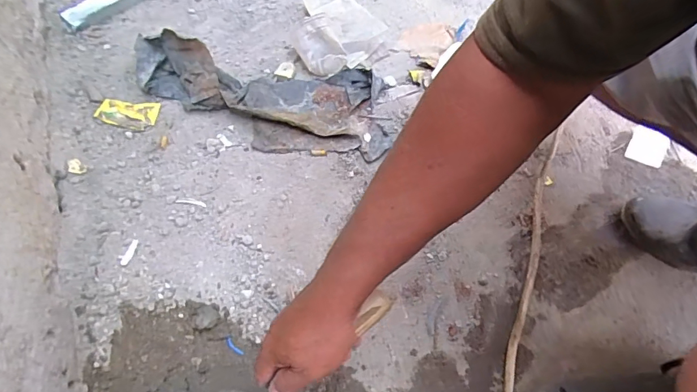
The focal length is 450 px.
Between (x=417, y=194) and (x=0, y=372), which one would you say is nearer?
(x=417, y=194)

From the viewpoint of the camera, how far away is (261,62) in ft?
2.648

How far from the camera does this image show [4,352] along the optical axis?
1.360 ft

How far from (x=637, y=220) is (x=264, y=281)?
524 millimetres

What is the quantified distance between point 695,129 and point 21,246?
724 mm

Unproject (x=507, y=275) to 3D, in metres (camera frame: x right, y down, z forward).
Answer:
(0.215, 0.108, 0.616)

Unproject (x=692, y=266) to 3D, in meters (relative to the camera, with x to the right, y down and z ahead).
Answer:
(0.457, 0.093, 0.609)

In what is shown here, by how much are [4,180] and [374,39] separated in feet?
1.974

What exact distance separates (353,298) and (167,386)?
301mm

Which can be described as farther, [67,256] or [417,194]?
[67,256]

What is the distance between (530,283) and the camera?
1.971 ft

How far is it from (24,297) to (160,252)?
15.9cm

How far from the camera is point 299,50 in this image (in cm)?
77.6

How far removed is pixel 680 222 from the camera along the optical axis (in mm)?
620

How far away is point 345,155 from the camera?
700 millimetres

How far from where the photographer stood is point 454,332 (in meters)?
0.576

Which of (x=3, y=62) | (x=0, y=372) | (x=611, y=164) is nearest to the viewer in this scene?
(x=0, y=372)

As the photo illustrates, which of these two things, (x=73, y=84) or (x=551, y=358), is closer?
(x=551, y=358)

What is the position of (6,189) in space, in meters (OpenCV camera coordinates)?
(-0.401, -0.007, 0.511)

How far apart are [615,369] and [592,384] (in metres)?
0.071

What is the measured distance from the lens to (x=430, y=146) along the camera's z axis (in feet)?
1.107

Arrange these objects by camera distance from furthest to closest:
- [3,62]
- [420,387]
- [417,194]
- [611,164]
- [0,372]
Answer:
1. [611,164]
2. [3,62]
3. [420,387]
4. [0,372]
5. [417,194]

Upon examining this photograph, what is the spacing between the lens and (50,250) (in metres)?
0.552
